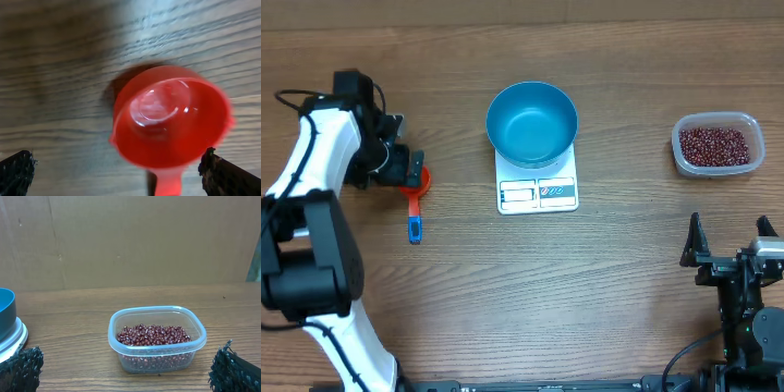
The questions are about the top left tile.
- side shift to align with the red measuring scoop located at (x=171, y=117): Right 37mm.
- fingers to the red measuring scoop located at (x=171, y=117) forward along the gripper's axis: 35mm.
